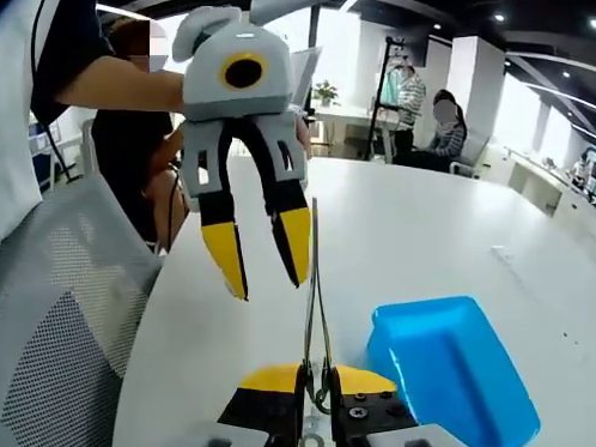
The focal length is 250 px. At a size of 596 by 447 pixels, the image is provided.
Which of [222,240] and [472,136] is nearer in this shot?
[222,240]

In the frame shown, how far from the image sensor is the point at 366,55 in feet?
10.944

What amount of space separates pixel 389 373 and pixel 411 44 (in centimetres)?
200.5

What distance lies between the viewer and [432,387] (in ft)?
0.580

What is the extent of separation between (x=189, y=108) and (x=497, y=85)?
15.693 ft

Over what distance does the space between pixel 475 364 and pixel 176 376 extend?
29.6cm

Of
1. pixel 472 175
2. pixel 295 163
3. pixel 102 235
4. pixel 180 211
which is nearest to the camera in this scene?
pixel 295 163

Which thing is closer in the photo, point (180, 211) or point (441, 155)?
point (180, 211)

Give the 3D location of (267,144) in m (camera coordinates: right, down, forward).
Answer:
(-0.022, -0.057, 0.176)

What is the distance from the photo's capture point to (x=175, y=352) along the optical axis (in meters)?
0.204

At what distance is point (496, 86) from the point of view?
2.767 meters

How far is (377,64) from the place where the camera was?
11.049 feet

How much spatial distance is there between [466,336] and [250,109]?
0.295 metres

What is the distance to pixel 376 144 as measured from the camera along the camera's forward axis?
91.00 inches

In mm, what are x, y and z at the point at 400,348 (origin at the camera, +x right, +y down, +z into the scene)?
(103, 125, 219)

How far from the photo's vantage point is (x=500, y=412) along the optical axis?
124mm

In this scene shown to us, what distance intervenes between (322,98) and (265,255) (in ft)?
9.878

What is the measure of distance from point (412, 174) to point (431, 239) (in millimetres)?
383

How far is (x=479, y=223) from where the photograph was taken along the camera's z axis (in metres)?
0.488

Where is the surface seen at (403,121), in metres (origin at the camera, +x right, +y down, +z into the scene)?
(0.961, -0.981, 2.094)

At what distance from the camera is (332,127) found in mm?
2969

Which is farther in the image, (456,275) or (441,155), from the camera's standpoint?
(441,155)

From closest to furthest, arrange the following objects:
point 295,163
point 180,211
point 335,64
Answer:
1. point 295,163
2. point 180,211
3. point 335,64
